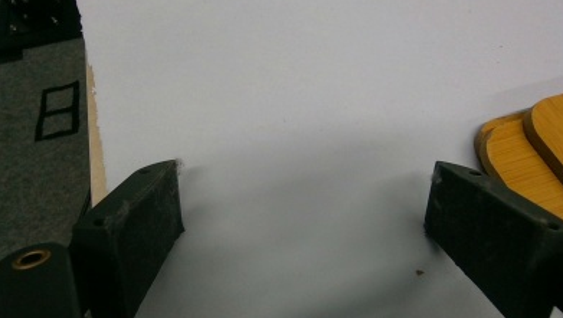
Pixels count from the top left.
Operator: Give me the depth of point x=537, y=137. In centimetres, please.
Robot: 10.5 centimetres
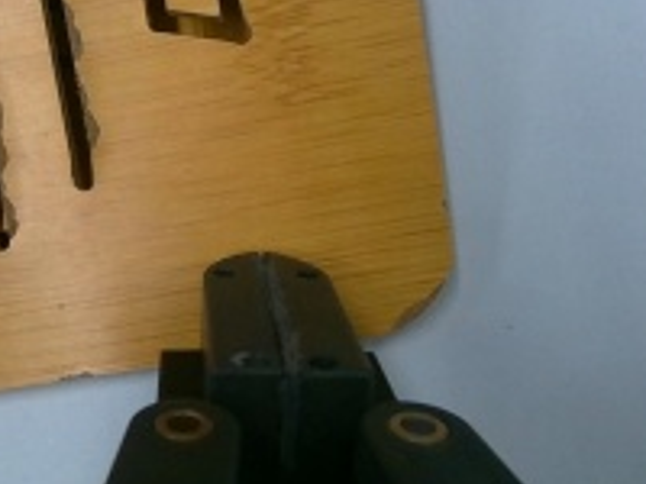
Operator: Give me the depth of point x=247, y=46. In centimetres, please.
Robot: 11.4 centimetres
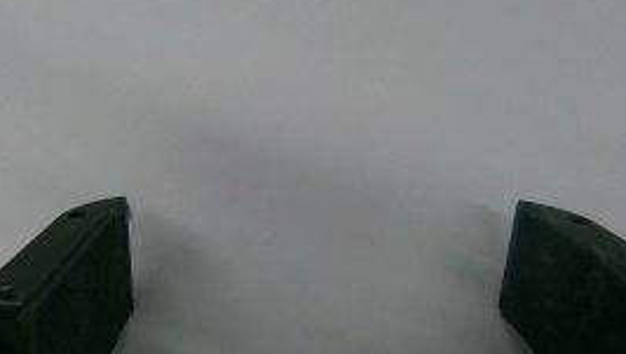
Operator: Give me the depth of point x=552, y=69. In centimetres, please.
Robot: 14.2 centimetres
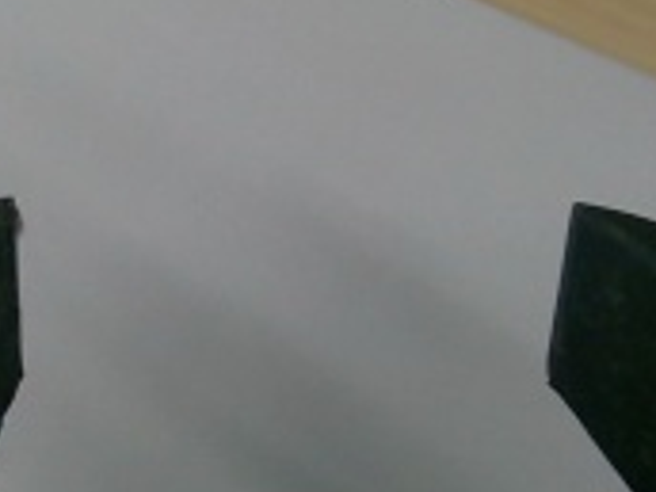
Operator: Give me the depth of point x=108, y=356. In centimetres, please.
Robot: 18.6 centimetres
